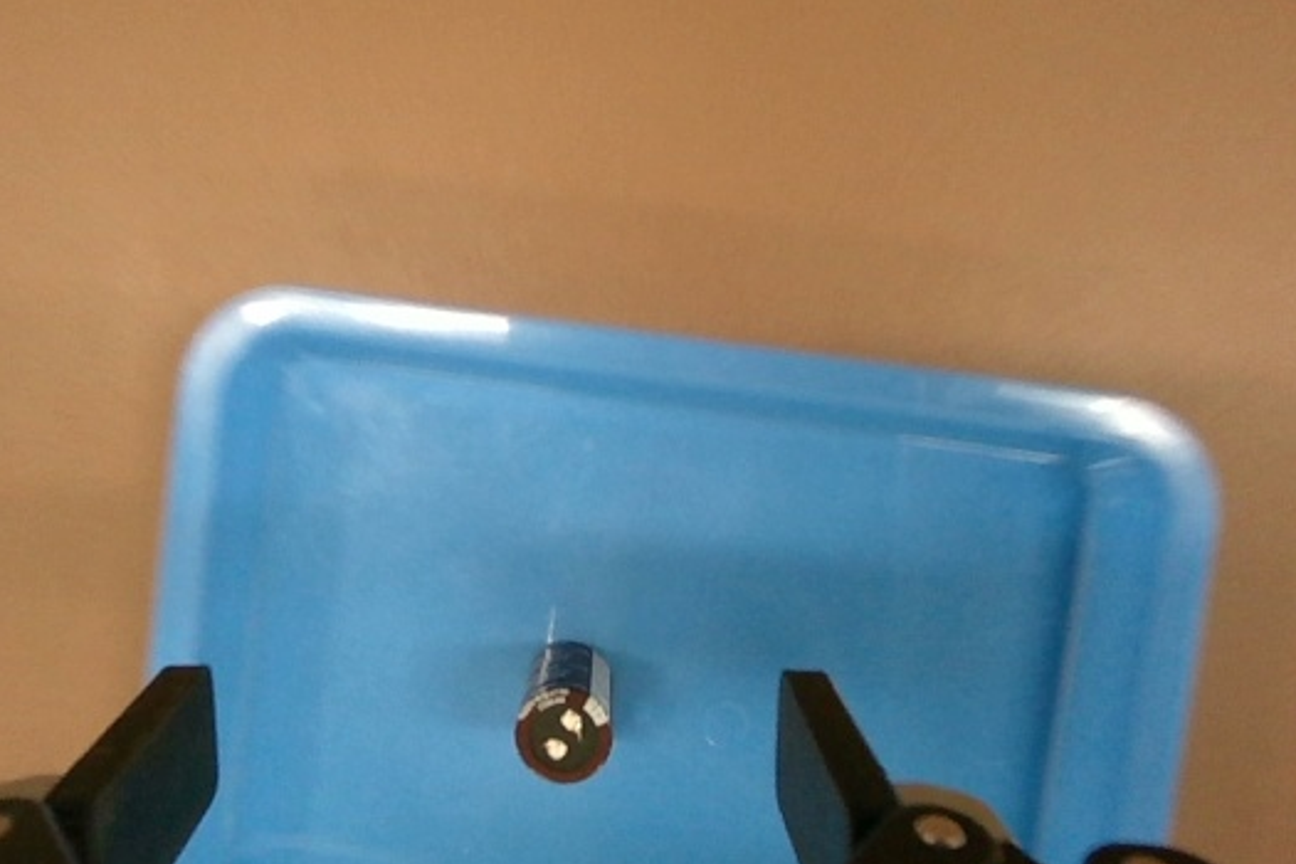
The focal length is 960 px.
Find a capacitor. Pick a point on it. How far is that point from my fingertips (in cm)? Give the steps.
Where the fingertips would meet: pixel (495, 722), depth ≈ 16.4 cm
Capacitor: pixel (569, 702), depth ≈ 28.6 cm
Ahead = object depth − fingertip depth = 28.6 − 16.4 = 12.2 cm
Right of the fingertips ≈ 1.4 cm
Down from the fingertips ≈ 4.0 cm
Straight-line distance = √(ahead² + right² + down²) = √(12.2² + 1.4² + 4.0²) = 12.9 cm
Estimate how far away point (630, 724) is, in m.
0.333
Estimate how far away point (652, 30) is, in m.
0.325
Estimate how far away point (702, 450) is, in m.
0.328
